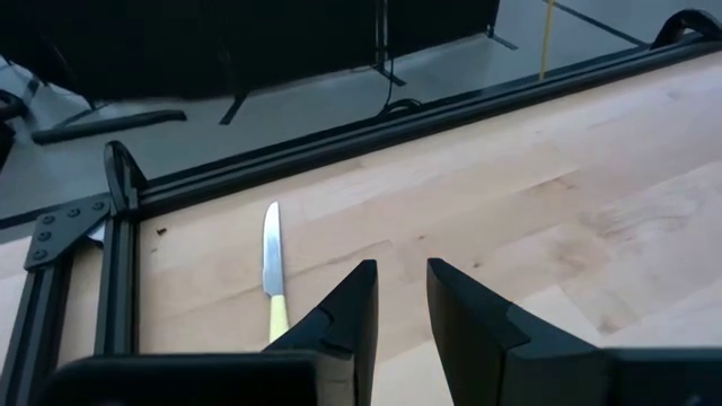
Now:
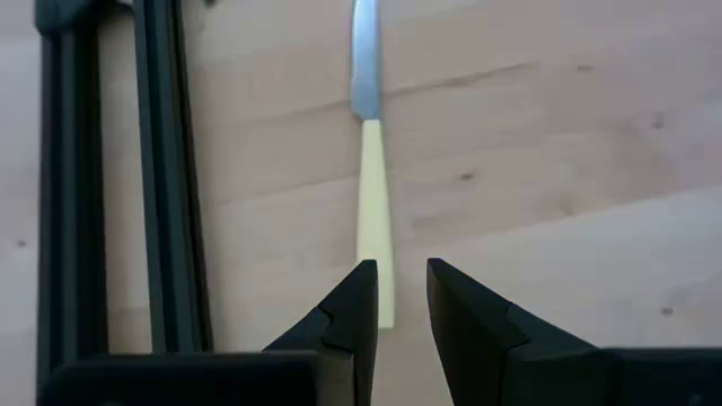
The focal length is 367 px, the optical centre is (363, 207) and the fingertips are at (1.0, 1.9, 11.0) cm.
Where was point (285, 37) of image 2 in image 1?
[215, 248]
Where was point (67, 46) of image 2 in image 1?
[47, 277]
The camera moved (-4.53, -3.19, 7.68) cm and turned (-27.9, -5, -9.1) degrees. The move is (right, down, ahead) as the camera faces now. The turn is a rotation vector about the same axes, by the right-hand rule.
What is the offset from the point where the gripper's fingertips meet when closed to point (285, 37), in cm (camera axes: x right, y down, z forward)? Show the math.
Match in image 1: (215, 248)
Lens distortion: small
Without the rotation = (215, 248) rotated by (27.9, 5, 9.1) degrees = (251, 41)
Shift in x = 251 − 285 = -34 px
Pixels from centre = 251 − 363 = -112 px
Depth = (focal length × move right − pixels from centre × move ahead) ÷ shift = (367 × (-4.53) − (-112) × 7.68) ÷ (-34) = (-1662.51 − (-860.16)) ÷ (-34) = -802.35 ÷ (-34) = 23.6 cm
Right of the camera = (x − centre x) × depth ÷ focal length = (285 − 363) × 23.6 ÷ 367 = -5.0 cm
Down from the camera = (y − centre y) × depth ÷ focal length = (37 − 207) × 23.6 ÷ 367 = -10.9 cm
Offset = (right, down, depth) − fingertips = (-5.0, -10.9, 23.6) − (1.0, 1.9, 11.0) = (-6.0, -12.8, 12.6) cm
Would closing now pinch that exact spot? no
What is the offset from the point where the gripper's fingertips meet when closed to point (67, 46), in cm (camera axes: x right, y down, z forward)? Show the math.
Match in image 1: (47, 277)
Lens distortion: small, but the parallax is too slight for a reliable depth
Depth by eye ≈ 21.4 cm
Right of the camera ≈ -17.6 cm
Down from the camera ≈ -9.5 cm
Offset = (right, down, depth) − fingertips = (-17.6, -9.5, 21.4) − (1.0, 1.9, 11.0) = (-18.6, -11.4, 10.4) cm
Would closing now pinch that exact spot? no
